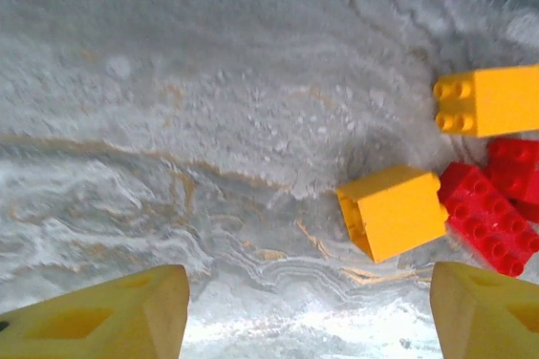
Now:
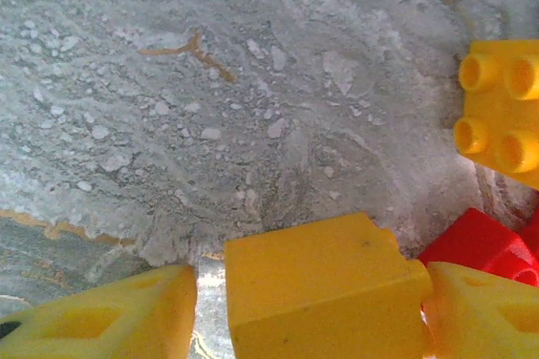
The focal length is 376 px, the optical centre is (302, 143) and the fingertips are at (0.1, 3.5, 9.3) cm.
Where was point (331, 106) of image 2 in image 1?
[375, 113]
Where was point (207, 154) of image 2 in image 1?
[321, 140]
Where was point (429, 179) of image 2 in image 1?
[427, 148]
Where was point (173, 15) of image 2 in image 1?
[304, 78]
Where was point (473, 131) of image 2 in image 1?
[444, 117]
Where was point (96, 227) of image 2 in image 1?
[271, 179]
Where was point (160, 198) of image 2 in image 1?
[300, 163]
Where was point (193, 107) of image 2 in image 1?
[313, 118]
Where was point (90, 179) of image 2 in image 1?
[269, 155]
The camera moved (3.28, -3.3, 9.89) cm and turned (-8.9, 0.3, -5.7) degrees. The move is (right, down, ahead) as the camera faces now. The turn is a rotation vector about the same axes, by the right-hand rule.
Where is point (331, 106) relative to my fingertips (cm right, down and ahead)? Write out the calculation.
In image 1: (375, 113)
Lens distortion: small
Without the rotation = (375, 113) rotated by (8.9, -0.3, 5.7) degrees = (380, 61)
Parallax in x = 380 − 331 = 49 px
Pixels from centre = 380 − 302 = 78 px
Depth = (focal length × move right − pixels from centre × move ahead) ÷ parallax = (376 × 3.28 − 78 × 9.89) ÷ 49 = (1233.28 − 771.42) ÷ 49 = 461.86 ÷ 49 = 9.4 cm
Right of the camera = (x − centre x) × depth ÷ focal length = (331 − 302) × 9.4 ÷ 376 = 0.7 cm
Down from the camera = (y − centre y) × depth ÷ focal length = (106 − 143) × 9.4 ÷ 376 = -0.9 cm
Offset = (right, down, depth) − fingertips = (0.7, -0.9, 9.4) − (0.1, 3.5, 9.3) = (0.6, -4.4, 0.1) cm
Between the fingers? no
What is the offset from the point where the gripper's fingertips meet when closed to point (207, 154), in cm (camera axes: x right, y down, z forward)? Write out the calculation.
In image 1: (321, 140)
Lens distortion: small
Without the rotation = (321, 140) rotated by (8.9, -0.3, 5.7) degrees = (322, 83)
Parallax in x = 322 − 207 = 115 px
Pixels from centre = 322 − 302 = 20 px
Depth = (focal length × move right − pixels from centre × move ahead) ÷ parallax = (376 × 3.28 − 20 × 9.89) ÷ 115 = (1233.28 − 197.8) ÷ 115 = 1035.48 ÷ 115 = 9.0 cm
Right of the camera = (x − centre x) × depth ÷ focal length = (207 − 302) × 9.0 ÷ 376 = -2.3 cm
Down from the camera = (y − centre y) × depth ÷ focal length = (154 − 143) × 9.0 ÷ 376 = 0.3 cm
Offset = (right, down, depth) − fingertips = (-2.3, 0.3, 9.0) − (0.1, 3.5, 9.3) = (-2.4, -3.2, -0.3) cm
Between the fingers? no
